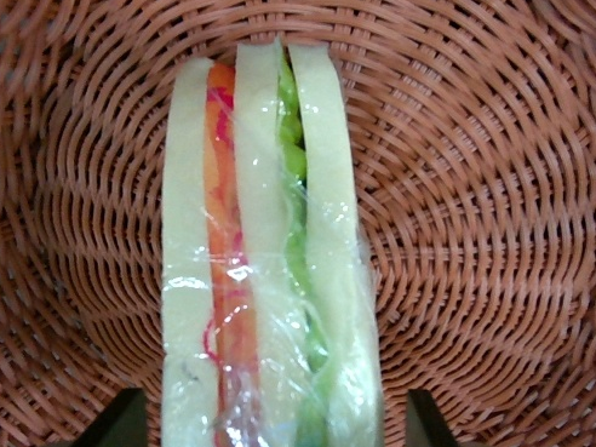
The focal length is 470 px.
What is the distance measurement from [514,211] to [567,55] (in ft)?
0.168

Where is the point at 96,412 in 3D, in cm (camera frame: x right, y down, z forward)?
(-9.1, 8.6, 21.0)

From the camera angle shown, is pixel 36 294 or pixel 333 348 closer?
pixel 333 348

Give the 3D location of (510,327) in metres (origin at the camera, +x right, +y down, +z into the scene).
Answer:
(0.082, 0.040, 0.176)

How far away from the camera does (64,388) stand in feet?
0.671

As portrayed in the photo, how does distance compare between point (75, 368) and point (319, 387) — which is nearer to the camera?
point (319, 387)

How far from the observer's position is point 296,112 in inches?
4.87

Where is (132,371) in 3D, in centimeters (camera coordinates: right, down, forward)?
(-7.5, 6.8, 21.4)

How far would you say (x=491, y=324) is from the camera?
0.178 meters

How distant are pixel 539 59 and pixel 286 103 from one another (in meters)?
0.082

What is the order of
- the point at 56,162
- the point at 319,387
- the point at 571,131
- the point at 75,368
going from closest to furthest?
the point at 319,387 < the point at 571,131 < the point at 56,162 < the point at 75,368

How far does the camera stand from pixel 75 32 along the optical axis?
162 millimetres

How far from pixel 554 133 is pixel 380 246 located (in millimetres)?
68

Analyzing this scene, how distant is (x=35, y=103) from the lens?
0.172 metres

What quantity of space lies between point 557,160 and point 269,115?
0.325ft

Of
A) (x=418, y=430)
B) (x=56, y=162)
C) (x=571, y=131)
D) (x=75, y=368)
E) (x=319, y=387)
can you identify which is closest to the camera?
(x=319, y=387)

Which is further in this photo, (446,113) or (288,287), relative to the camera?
(446,113)

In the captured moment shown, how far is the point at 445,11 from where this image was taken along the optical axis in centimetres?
14.4

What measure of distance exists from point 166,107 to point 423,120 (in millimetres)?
88

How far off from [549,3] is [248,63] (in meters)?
0.090

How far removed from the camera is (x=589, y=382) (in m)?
0.169

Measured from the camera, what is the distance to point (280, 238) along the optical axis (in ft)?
0.367

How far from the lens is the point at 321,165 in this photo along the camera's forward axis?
11.7 cm
